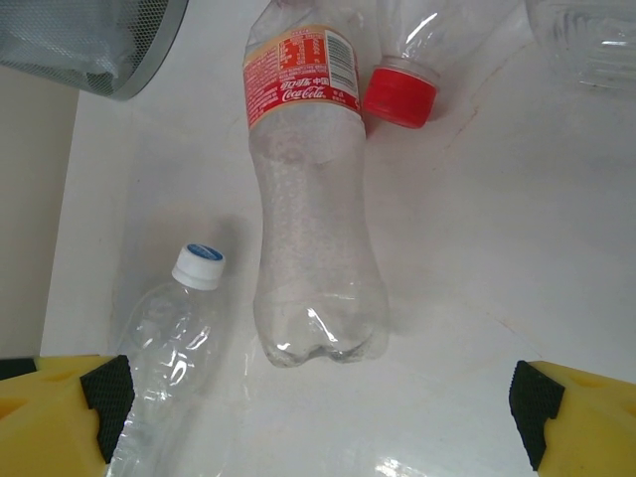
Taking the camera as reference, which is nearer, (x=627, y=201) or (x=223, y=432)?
(x=627, y=201)

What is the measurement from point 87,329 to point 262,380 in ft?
0.938

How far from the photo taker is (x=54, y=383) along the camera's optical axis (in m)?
0.076

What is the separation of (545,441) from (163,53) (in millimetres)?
430

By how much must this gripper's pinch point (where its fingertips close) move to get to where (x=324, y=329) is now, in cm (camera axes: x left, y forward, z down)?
(-0.2, 6.4, 0.3)

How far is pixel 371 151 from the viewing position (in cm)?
21.7

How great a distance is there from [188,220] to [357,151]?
0.612 ft

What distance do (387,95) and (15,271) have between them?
61.9 centimetres

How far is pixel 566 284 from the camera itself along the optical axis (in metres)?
0.150

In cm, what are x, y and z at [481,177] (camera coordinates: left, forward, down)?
(-7.5, 17.6, -2.8)

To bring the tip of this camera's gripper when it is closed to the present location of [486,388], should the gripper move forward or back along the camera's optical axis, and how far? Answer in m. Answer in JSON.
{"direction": "forward", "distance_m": 0.070}

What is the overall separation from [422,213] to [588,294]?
0.076m

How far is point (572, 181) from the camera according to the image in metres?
0.153

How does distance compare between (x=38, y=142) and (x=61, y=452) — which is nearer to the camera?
(x=61, y=452)

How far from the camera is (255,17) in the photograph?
0.986 feet

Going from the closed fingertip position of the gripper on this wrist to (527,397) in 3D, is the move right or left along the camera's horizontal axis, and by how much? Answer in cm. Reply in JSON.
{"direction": "right", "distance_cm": 4.7}

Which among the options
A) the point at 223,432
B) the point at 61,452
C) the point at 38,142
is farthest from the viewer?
the point at 38,142

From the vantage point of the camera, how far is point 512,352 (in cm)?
15.9

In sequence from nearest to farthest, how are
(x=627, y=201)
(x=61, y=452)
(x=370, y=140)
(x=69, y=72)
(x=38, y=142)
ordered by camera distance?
(x=61, y=452), (x=627, y=201), (x=370, y=140), (x=69, y=72), (x=38, y=142)

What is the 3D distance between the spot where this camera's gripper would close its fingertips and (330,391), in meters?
0.131

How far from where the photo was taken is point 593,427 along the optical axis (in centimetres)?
6.8

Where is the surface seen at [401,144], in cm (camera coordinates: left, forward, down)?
(-4.5, 20.4, -4.9)

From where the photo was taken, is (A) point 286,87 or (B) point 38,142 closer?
(A) point 286,87

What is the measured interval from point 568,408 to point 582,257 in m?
0.094

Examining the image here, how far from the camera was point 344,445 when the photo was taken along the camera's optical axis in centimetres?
20.5

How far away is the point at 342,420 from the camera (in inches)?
8.17

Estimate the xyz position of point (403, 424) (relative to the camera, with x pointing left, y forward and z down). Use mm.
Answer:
(-42, 185, 89)
